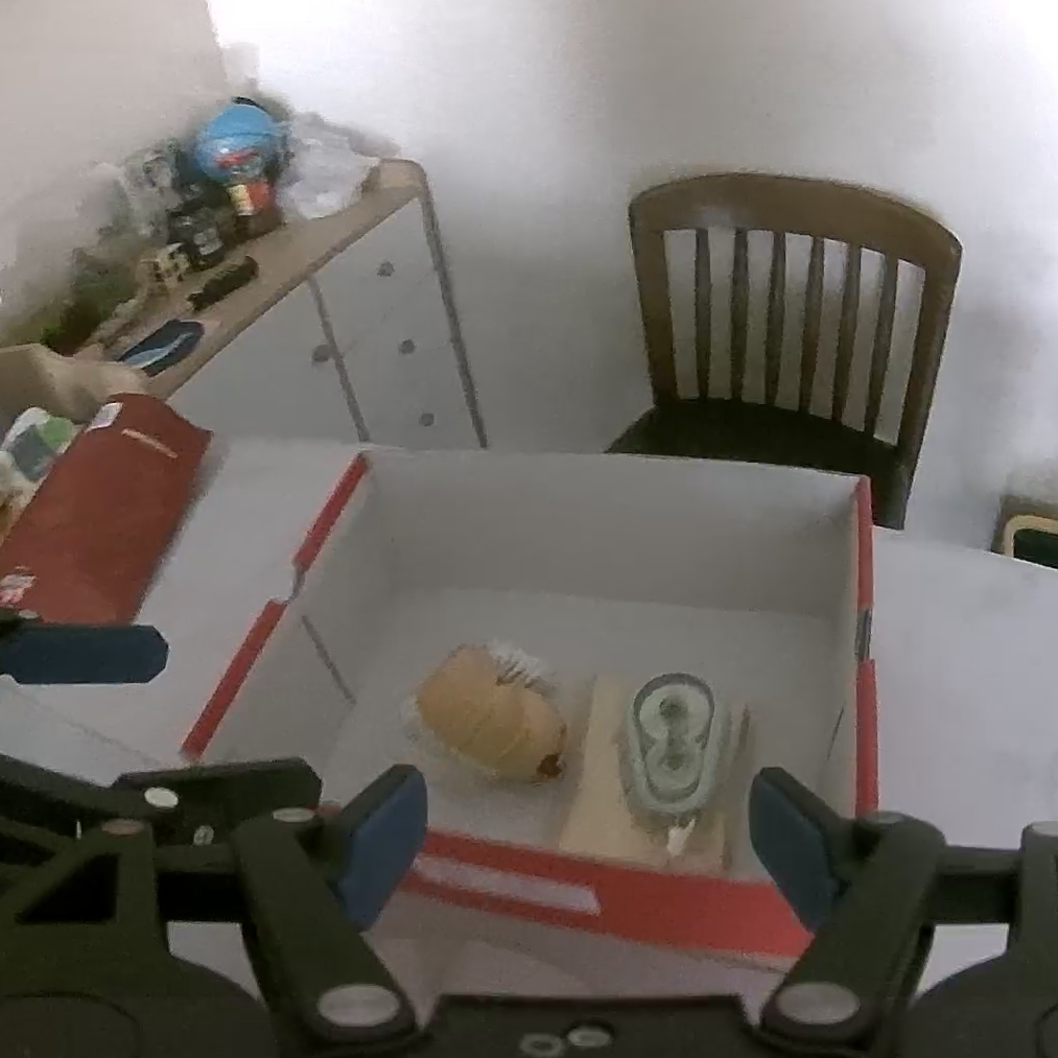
(1) what is distance of the red box lid to the camera
Solution: approximately 54.2 centimetres
(2) Which is the more faraway one, the wooden chair or the grey-green correction tape dispenser?
Solution: the wooden chair
(3) Range to the tan plush toy?
Solution: approximately 36.1 centimetres
(4) the depth at the white sideboard?
Solution: approximately 101.7 centimetres
(5) What is the distance between the camera and the beige block?
Solution: approximately 35.6 centimetres
(6) How much jaw opening does the tan plush toy require?
Solution: approximately 7.5 centimetres
